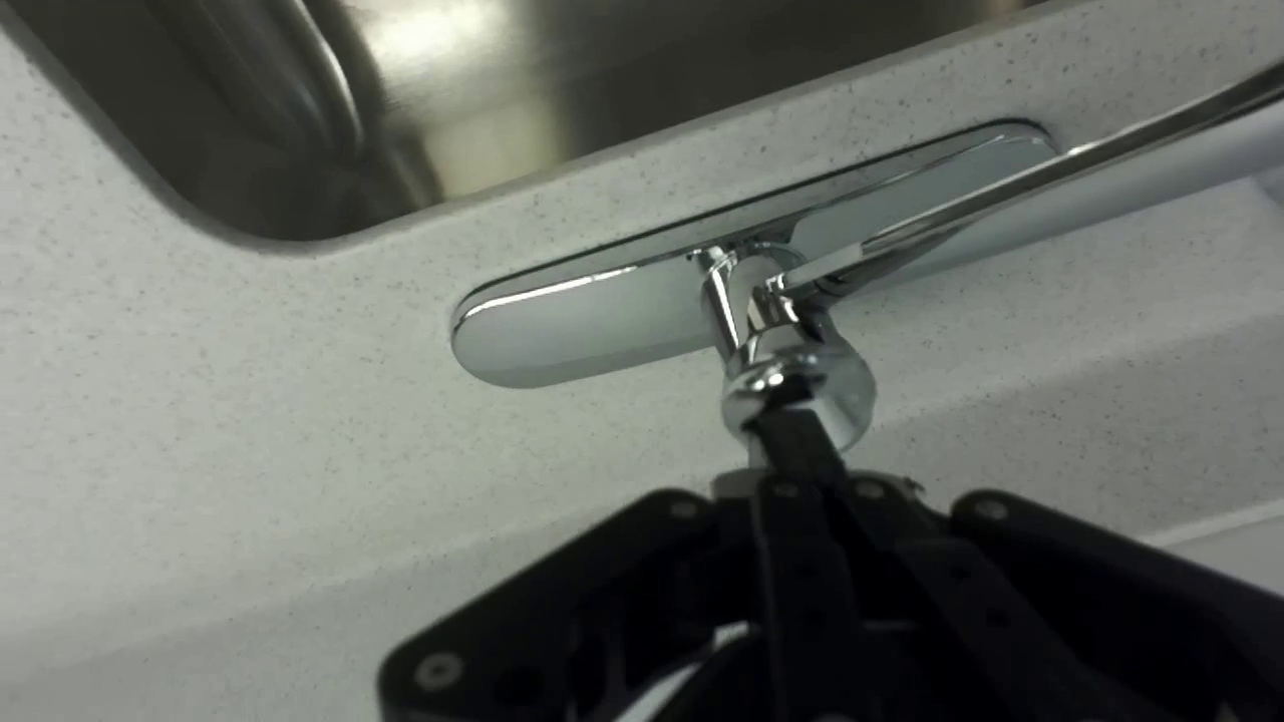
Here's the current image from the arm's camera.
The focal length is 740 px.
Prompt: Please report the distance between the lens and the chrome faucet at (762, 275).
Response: 0.276 m

